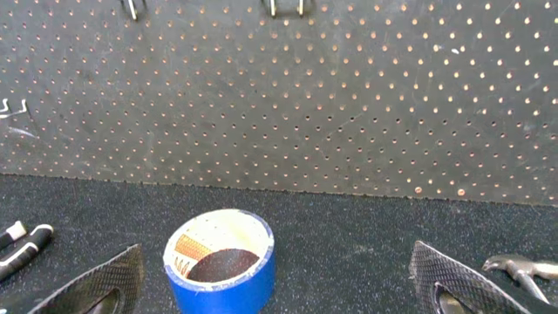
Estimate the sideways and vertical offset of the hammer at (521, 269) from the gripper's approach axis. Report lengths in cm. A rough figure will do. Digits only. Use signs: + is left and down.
(-22, +14)
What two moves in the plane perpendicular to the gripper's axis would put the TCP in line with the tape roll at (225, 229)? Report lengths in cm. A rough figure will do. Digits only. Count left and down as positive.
(+5, +12)
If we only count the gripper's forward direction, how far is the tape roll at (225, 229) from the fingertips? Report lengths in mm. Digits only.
139
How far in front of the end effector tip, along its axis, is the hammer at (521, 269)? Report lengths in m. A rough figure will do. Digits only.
0.11
